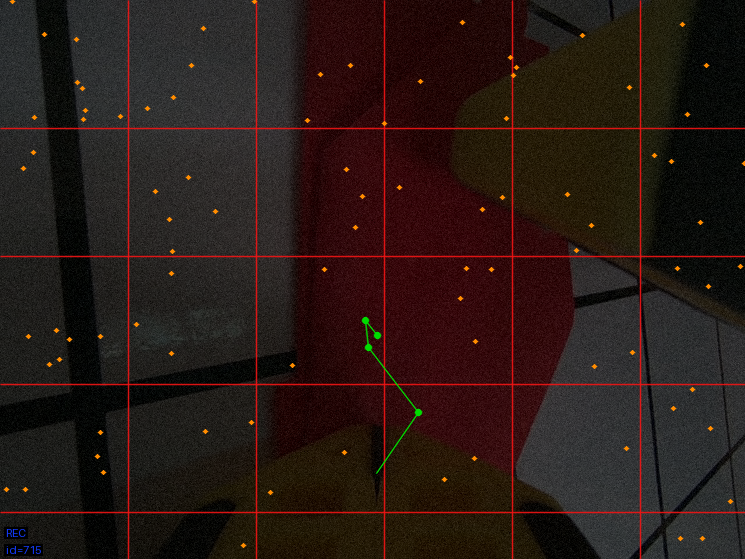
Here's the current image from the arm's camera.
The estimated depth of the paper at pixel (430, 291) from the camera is 4.3 inches.
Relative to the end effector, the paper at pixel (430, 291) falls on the right.
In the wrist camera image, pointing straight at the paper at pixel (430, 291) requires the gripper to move up.
